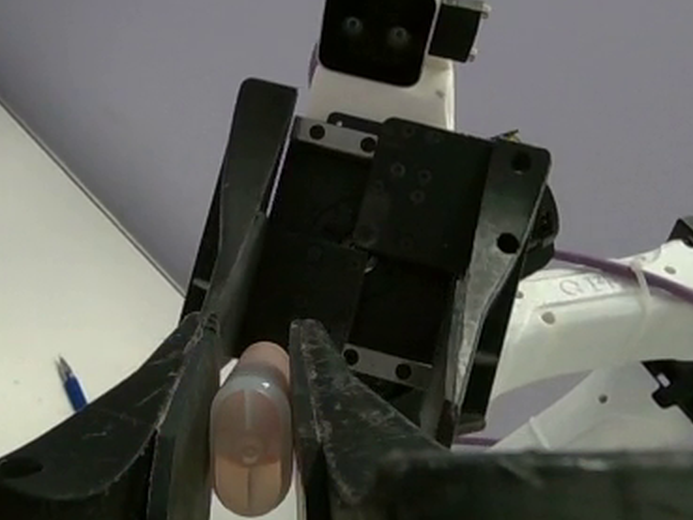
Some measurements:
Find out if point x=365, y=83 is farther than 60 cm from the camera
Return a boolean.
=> False
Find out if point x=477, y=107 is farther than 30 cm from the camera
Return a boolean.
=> True
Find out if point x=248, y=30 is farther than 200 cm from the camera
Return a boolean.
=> False
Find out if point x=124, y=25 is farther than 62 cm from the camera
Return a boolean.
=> True
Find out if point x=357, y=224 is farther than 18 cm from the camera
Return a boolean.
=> True
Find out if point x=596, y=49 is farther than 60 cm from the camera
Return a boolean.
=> True
